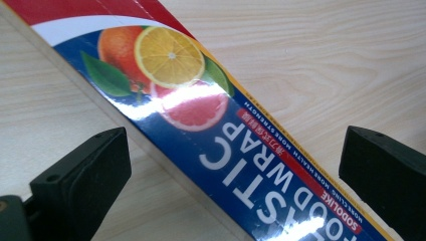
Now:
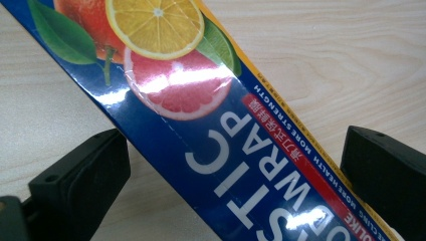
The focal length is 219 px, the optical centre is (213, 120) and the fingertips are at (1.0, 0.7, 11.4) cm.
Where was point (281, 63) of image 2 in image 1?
[263, 82]
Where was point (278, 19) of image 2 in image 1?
[257, 46]
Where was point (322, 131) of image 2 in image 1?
[303, 134]
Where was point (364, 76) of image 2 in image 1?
[331, 87]
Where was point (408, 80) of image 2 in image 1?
[368, 88]
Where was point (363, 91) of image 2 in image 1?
[332, 100]
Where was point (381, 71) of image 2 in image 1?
[345, 82]
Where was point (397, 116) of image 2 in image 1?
[363, 118]
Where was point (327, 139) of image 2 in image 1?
[307, 141]
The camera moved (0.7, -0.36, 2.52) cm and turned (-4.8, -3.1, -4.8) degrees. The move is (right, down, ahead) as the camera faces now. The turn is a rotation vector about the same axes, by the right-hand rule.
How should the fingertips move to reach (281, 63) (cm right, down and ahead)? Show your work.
Match in image 1: (263, 82)
Lens distortion: small
Without the rotation = (263, 82) rotated by (4.8, 3.1, 4.8) degrees = (281, 67)
Parallax in y = 67 - 63 = 4 px, too small to triangulate
Depth ≈ 14.8 cm
Right of the camera = (x - centre x) · depth / focal length = (281 - 213) · 14.8 / 219 = 4.6 cm
Down from the camera = (y - centre y) · depth / focal length = (63 - 120) · 14.8 / 219 = -3.9 cm
Offset = (right, down, depth) - fingertips = (4.6, -3.9, 14.8) - (1.0, 0.7, 11.4) = (3.6, -4.6, 3.4) cm
If I closed now, would that point be between the fingertips? no
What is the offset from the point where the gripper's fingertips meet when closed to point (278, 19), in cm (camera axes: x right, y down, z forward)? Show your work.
Match in image 1: (257, 46)
Lens distortion: small
Without the rotation = (257, 46) rotated by (4.8, 3.1, 4.8) degrees = (278, 28)
Parallax in y = 28 - 19 = 9 px, too small to triangulate
Depth ≈ 15.2 cm
Right of the camera = (x - centre x) · depth / focal length = (278 - 213) · 15.2 / 219 = 4.5 cm
Down from the camera = (y - centre y) · depth / focal length = (19 - 120) · 15.2 / 219 = -7.0 cm
Offset = (right, down, depth) - fingertips = (4.5, -7.0, 15.2) - (1.0, 0.7, 11.4) = (3.5, -7.7, 3.8) cm
If I closed now, would that point be between the fingertips? no
